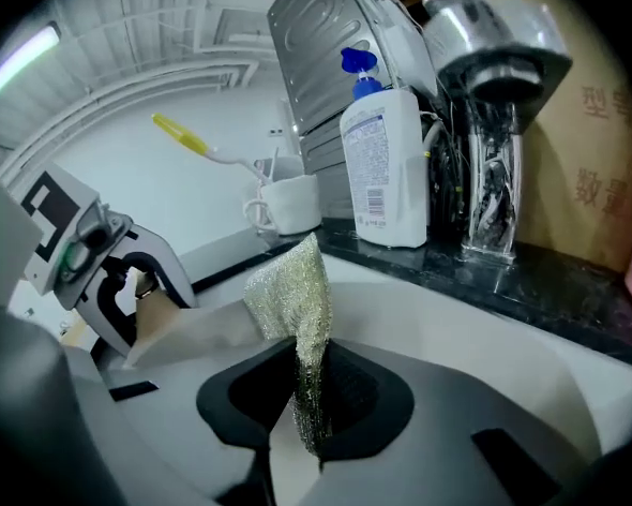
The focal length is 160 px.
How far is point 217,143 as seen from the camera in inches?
58.76

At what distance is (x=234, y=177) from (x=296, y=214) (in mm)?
1916

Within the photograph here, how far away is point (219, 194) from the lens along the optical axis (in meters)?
1.647

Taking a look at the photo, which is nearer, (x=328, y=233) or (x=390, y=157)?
(x=390, y=157)

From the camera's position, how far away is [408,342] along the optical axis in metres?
0.087

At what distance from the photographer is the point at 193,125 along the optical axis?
4.194 feet

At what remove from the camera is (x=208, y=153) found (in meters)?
0.156

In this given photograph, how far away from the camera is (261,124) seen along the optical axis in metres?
1.704

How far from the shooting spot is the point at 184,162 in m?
1.344

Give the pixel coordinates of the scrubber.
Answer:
[291, 287]

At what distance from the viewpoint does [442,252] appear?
124 mm

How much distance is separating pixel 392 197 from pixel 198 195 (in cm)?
204.2

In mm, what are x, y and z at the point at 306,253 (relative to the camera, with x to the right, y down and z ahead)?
(-6, 0, 107)

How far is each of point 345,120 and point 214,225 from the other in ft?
6.466

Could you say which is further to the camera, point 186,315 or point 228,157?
point 228,157

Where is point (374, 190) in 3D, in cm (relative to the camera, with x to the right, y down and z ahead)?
(5.5, -5.9, 14.2)

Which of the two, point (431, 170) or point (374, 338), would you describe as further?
point (431, 170)

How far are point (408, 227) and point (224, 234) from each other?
2.022 meters
